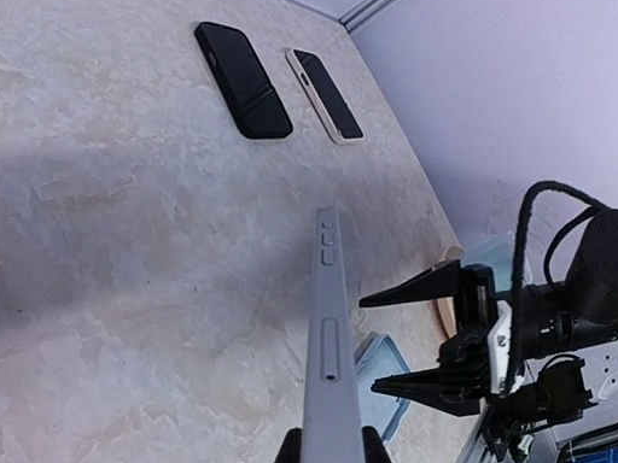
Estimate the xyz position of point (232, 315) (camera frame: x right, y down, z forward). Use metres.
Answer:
(-0.056, 0.061, 0.306)

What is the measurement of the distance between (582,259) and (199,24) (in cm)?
41.9

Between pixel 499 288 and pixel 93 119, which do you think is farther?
pixel 499 288

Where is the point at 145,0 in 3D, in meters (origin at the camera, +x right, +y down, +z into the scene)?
(-0.172, -0.239, 0.377)

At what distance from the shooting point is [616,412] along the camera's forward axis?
64.4 cm

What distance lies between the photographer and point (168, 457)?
0.22 metres

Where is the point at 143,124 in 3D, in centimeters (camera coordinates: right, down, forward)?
(-13.3, -8.5, 31.7)

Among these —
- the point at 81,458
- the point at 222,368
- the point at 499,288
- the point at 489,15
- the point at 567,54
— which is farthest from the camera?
the point at 489,15

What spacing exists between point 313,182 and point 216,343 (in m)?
0.23

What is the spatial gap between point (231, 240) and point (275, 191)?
8.7cm

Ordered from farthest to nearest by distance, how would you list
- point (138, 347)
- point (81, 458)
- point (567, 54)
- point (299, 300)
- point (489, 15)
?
1. point (489, 15)
2. point (567, 54)
3. point (299, 300)
4. point (138, 347)
5. point (81, 458)

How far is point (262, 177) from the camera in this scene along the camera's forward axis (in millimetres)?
401

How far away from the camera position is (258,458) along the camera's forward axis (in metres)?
0.27

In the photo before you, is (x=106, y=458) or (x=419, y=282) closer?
(x=106, y=458)

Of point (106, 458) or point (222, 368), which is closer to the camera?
point (106, 458)

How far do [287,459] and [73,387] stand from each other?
18.2cm

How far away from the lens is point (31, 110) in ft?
0.80

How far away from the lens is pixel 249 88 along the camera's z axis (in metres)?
0.43

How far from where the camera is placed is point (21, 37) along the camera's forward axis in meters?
0.25

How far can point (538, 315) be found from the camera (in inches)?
10.60

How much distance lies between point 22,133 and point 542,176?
759 millimetres

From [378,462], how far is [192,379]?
0.21 metres

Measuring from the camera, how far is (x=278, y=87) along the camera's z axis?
494mm
